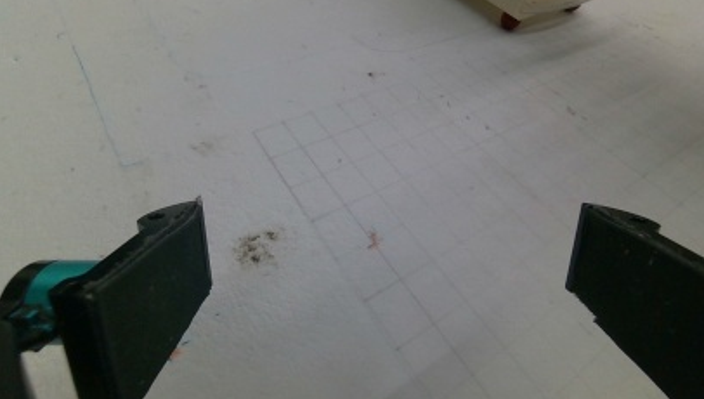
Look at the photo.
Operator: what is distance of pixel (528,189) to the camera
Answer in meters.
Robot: I'd say 0.225 m.
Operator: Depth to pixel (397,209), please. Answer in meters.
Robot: Maybe 0.204 m.
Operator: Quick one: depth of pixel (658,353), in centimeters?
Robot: The depth is 7.2 cm.
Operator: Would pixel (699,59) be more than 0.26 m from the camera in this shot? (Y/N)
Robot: Y
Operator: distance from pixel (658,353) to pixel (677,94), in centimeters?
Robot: Estimated: 35.7 cm.
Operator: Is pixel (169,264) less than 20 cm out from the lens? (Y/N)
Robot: Y
